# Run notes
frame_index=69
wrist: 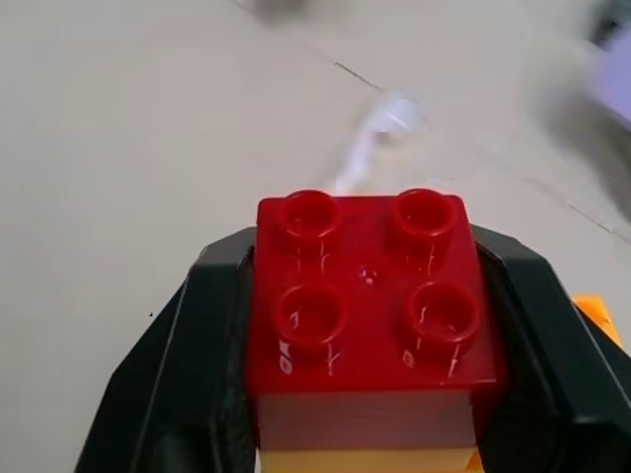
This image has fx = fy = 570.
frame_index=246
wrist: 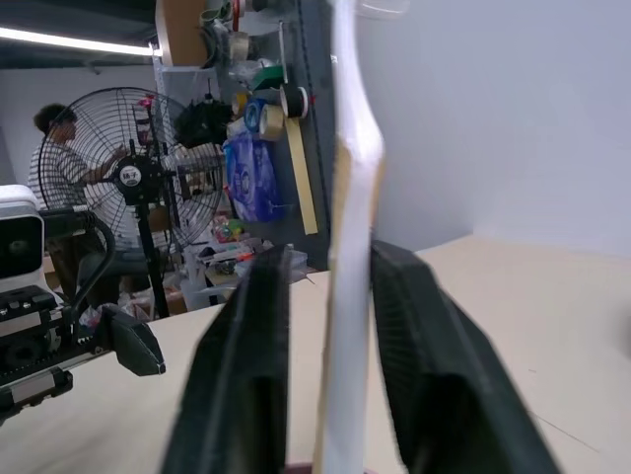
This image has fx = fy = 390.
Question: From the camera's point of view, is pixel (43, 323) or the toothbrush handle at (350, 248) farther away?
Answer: Pixel (43, 323)

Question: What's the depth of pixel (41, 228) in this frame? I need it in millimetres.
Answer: 205 millimetres

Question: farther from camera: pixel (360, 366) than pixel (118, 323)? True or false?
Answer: False

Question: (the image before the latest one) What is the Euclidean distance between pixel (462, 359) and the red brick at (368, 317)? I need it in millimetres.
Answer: 12 millimetres

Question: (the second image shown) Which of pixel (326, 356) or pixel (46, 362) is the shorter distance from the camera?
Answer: Pixel (326, 356)

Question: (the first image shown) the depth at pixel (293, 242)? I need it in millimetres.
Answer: 77 millimetres

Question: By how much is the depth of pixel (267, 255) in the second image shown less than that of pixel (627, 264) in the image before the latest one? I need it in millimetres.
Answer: 180 millimetres

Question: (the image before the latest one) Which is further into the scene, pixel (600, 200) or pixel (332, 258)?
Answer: Pixel (600, 200)

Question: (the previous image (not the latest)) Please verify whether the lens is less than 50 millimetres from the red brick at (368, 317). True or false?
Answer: False

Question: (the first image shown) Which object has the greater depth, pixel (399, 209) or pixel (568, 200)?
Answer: Pixel (568, 200)

